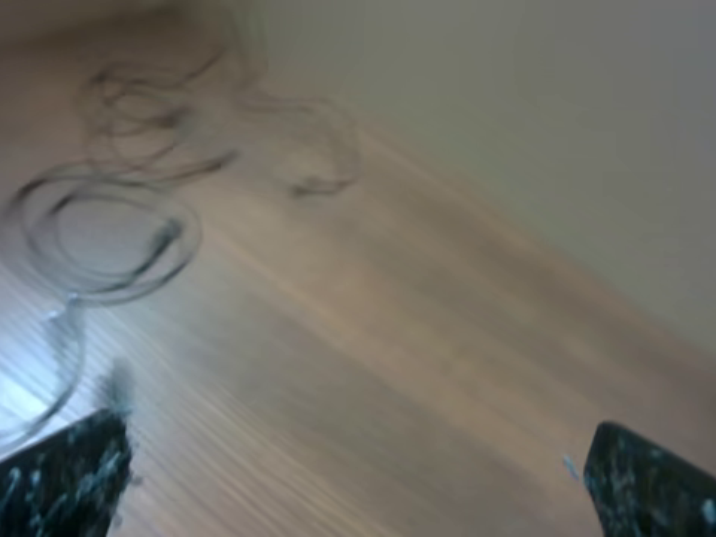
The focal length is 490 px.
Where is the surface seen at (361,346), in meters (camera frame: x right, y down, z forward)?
(0.004, 0.082, 0.509)

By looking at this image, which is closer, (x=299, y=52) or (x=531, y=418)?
(x=531, y=418)

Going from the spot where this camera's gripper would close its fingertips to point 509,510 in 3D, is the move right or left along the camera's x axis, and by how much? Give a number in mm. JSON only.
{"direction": "right", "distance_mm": 146}

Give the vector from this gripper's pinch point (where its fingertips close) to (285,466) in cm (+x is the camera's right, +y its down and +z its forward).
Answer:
(-6.1, 13.2, 31.0)

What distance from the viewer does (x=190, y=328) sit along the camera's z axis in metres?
0.45

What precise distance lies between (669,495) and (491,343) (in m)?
0.53

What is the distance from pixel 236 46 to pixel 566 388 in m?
0.69

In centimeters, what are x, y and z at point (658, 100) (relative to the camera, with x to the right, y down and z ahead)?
(36.9, -20.6, 58.4)

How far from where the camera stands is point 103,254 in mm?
456

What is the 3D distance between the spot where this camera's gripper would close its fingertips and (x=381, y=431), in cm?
38.5

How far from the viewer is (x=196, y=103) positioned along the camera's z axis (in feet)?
2.09

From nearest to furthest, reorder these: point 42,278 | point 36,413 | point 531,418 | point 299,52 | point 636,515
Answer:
point 636,515 < point 36,413 < point 42,278 < point 531,418 < point 299,52

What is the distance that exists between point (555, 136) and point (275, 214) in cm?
39.7

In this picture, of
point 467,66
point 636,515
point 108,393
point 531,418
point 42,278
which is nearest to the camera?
point 636,515

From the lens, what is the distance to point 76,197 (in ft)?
1.58

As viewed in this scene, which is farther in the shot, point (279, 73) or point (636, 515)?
point (279, 73)

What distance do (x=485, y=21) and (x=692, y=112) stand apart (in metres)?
0.28

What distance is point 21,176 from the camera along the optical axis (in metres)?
0.47

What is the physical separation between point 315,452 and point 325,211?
0.30 meters

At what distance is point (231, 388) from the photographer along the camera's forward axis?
428mm

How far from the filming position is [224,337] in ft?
1.49

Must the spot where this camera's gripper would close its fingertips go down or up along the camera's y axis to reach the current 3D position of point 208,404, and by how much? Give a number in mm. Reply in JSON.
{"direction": "down", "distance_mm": 82}

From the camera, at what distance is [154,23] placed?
0.71 meters

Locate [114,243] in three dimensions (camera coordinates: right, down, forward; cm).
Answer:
(-23.5, -2.4, 46.8)

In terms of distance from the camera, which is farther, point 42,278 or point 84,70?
point 84,70

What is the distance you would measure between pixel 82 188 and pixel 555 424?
1.876ft

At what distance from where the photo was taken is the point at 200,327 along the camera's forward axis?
1.479 ft
